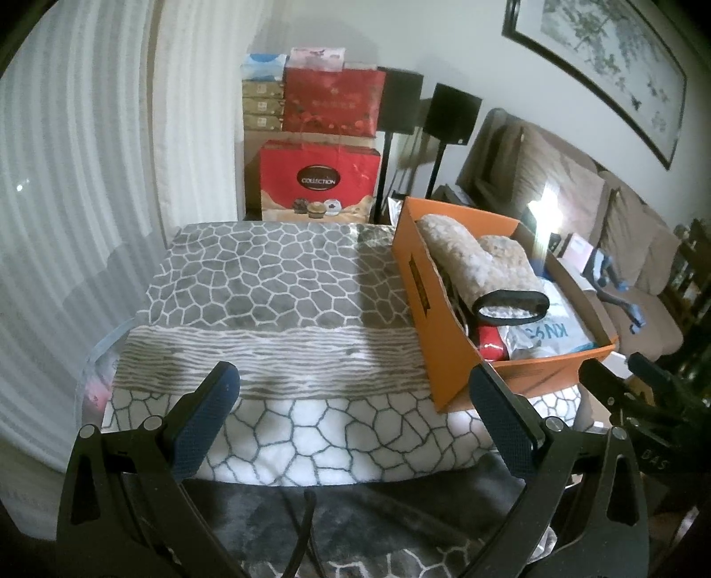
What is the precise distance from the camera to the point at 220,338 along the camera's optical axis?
0.931 feet

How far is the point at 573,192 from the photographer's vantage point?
0.840 metres

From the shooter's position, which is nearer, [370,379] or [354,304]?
[370,379]

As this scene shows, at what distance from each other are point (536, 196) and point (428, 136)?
532mm

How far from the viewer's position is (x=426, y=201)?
410 millimetres

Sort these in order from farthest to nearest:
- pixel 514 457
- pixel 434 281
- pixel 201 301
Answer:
pixel 201 301, pixel 434 281, pixel 514 457

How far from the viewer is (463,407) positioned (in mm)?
244

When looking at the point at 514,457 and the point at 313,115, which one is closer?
the point at 514,457

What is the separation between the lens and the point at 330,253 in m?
0.423

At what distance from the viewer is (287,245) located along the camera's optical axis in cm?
42.4

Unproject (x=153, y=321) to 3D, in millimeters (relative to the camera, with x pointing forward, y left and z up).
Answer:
(280, 254, -44)

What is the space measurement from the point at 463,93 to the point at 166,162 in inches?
37.03

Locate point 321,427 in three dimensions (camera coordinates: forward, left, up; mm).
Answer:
(228, 28, -128)

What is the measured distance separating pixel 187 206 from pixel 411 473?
56.5cm

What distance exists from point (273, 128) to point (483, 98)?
0.915m

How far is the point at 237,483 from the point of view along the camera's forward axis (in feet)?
0.576

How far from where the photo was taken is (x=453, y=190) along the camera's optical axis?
1.088 metres

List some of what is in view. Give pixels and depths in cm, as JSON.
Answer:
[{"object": "blanket-covered worktop", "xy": [267, 285], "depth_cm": 35.6}]
